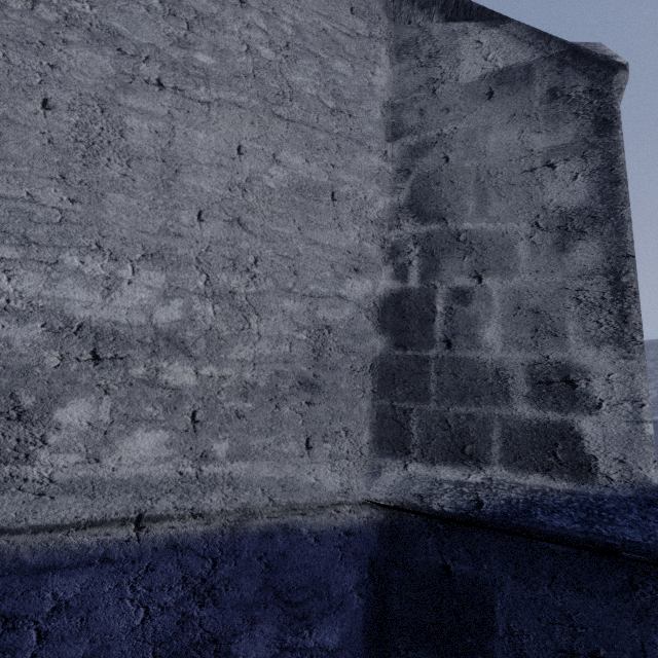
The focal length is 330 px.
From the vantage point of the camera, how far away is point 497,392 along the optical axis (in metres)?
1.89

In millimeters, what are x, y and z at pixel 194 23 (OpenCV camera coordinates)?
(-850, -1937, 2084)

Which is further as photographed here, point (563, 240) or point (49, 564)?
point (563, 240)

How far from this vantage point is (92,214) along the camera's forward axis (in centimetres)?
171

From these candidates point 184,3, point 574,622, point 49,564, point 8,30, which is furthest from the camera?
point 184,3

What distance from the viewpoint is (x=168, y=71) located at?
1.97 m

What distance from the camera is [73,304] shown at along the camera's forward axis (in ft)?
5.32

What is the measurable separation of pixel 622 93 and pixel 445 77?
1.09 meters

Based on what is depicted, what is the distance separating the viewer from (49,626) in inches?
50.8

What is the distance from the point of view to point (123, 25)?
6.31 feet

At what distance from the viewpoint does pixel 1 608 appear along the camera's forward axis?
4.10ft

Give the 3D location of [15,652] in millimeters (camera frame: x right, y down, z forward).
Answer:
(-1187, 1226, 1247)

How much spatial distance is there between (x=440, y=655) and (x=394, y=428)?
1.11m

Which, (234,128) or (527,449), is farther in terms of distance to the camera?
(234,128)

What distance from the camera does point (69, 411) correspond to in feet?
5.09

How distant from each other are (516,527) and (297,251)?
190 centimetres

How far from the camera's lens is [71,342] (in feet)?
5.24

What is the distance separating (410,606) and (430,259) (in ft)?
6.58

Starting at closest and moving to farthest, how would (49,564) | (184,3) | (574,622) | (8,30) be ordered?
(49,564) < (574,622) < (8,30) < (184,3)

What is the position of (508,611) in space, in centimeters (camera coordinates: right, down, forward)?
(86, 136, 158)

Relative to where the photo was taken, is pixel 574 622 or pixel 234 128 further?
pixel 234 128

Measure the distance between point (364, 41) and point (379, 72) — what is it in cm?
26

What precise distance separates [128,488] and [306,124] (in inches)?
95.1
